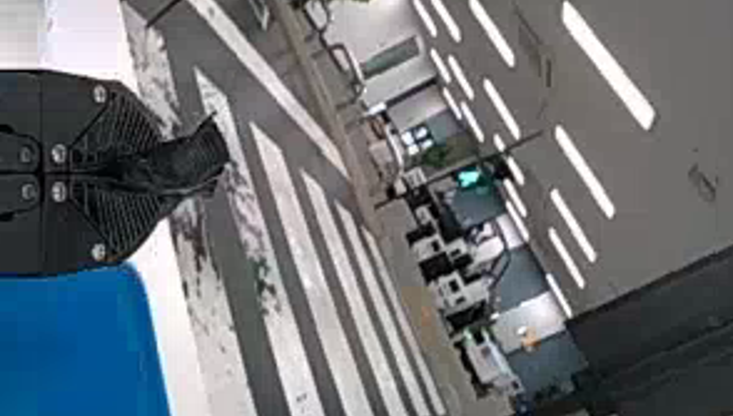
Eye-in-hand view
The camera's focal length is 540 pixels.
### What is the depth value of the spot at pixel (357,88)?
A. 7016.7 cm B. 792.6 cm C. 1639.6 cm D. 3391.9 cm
B.

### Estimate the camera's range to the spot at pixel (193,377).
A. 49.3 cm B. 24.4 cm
A.

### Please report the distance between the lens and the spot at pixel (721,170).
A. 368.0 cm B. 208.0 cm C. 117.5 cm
A.

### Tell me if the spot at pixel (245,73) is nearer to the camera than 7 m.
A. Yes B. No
A.

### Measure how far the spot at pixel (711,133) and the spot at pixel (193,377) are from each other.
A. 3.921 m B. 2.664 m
A.

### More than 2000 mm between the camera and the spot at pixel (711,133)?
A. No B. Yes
B.

